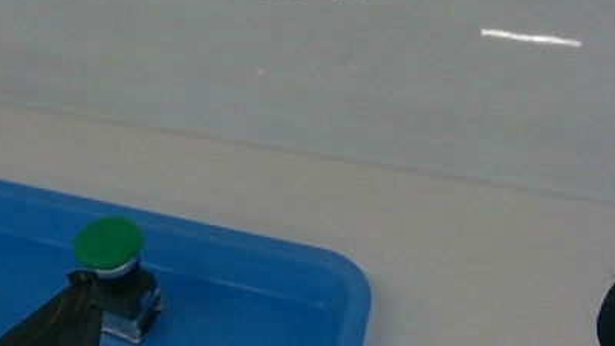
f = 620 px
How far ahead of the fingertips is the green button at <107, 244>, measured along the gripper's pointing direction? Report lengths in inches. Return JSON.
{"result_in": 7.8}
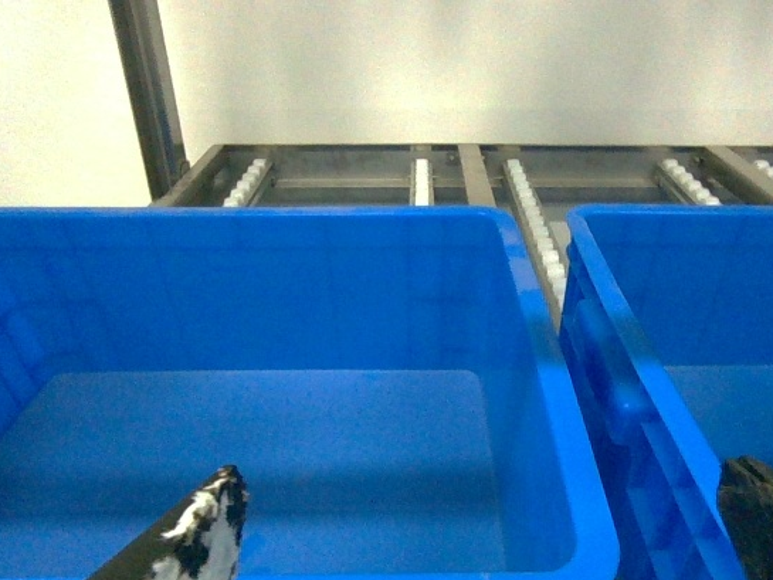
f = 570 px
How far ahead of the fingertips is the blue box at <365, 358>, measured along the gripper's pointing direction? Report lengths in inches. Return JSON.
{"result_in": 14.4}
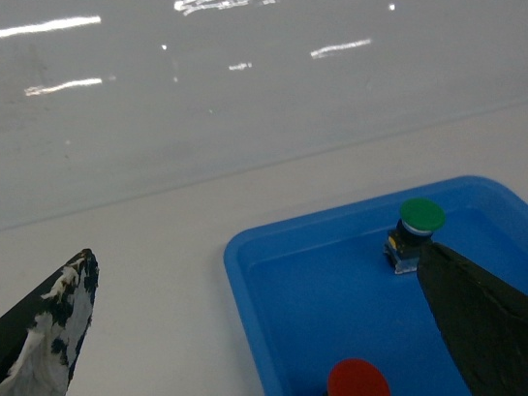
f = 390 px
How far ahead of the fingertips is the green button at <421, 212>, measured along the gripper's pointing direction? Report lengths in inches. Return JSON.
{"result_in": 8.3}
